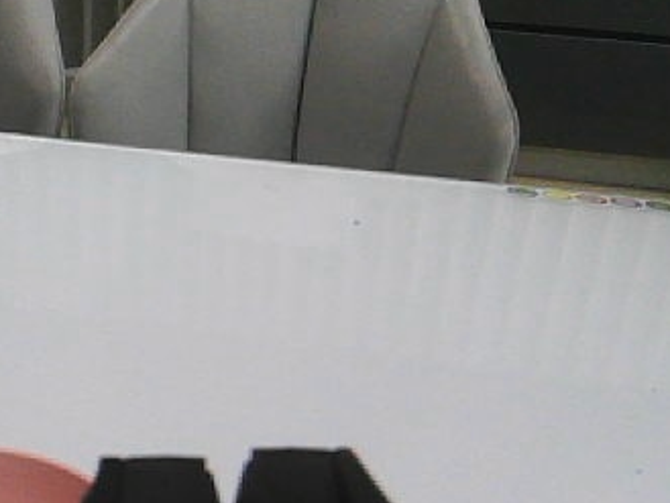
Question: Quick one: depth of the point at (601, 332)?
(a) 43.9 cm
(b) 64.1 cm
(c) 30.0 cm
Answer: (b)

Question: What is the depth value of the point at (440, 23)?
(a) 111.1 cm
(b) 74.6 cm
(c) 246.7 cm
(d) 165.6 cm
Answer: (a)

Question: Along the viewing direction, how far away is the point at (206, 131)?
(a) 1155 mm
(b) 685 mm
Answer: (a)

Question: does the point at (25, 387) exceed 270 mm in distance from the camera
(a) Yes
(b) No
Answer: (a)

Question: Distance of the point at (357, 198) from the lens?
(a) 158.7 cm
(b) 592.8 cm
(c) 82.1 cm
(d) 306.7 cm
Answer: (c)

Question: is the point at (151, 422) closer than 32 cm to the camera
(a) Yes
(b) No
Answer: (b)

